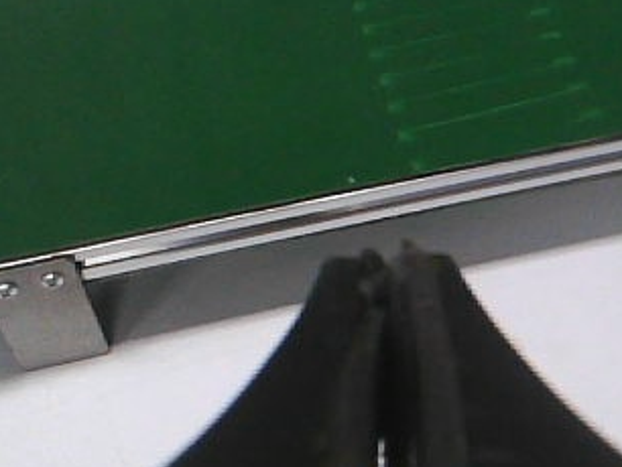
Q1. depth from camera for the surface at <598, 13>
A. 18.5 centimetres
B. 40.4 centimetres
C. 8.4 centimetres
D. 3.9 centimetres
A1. B

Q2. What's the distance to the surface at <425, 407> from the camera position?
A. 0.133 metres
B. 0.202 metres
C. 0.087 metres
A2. C

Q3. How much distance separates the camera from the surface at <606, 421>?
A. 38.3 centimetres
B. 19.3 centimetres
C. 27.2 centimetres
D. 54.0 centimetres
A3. A

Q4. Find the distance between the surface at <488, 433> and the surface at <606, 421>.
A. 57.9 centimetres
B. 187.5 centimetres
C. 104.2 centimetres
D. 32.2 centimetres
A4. D

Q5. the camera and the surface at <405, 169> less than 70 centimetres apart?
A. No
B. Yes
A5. B

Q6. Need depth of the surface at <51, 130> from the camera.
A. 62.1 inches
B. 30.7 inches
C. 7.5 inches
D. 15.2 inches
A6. D

